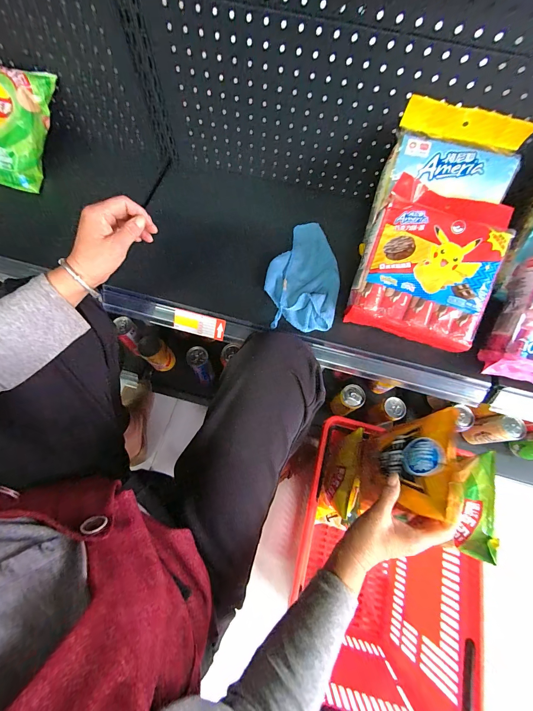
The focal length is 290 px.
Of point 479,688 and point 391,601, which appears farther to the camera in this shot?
point 391,601

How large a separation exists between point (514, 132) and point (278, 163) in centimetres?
38.4

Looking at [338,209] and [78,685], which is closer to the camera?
[78,685]

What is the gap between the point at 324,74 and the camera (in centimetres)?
43.5

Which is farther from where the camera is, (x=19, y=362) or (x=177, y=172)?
(x=177, y=172)

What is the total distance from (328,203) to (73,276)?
508 mm

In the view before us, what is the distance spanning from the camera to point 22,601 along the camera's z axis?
21.3 centimetres

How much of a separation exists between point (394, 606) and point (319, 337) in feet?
2.153

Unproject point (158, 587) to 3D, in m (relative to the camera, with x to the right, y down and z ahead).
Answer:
(-0.110, 0.235, 0.292)

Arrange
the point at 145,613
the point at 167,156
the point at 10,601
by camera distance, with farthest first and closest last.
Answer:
the point at 167,156
the point at 145,613
the point at 10,601

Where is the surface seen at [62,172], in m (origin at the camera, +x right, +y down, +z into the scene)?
(-0.470, -0.422, 0.663)

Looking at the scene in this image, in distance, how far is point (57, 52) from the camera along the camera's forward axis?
50.3 cm

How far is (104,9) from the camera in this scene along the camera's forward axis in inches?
17.24

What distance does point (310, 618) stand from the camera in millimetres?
341

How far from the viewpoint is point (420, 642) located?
22.25 inches

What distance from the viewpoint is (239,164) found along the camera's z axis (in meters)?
0.601

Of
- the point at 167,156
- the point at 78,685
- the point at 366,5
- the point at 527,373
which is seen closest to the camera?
the point at 78,685

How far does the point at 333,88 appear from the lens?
0.448 meters

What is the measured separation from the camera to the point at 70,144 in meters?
0.632

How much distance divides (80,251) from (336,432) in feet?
1.778

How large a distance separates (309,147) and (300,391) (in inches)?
18.20

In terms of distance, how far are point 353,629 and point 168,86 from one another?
1175mm

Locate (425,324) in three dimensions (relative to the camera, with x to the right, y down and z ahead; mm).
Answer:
(245, -48, 442)
